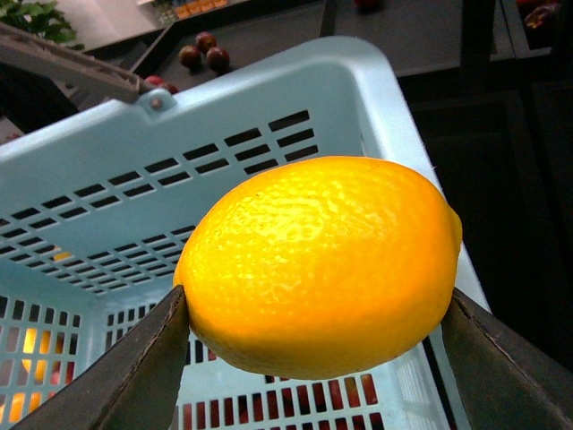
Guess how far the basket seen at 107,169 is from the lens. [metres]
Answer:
roughly 0.227 metres
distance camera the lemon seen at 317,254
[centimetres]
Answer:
roughly 7.8 centimetres
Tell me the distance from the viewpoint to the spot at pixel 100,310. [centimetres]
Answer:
roughly 36.8 centimetres
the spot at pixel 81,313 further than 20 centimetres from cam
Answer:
yes
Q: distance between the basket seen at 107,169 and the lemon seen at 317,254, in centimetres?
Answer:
roughly 19.6 centimetres
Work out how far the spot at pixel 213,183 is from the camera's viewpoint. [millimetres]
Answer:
roughly 251 millimetres
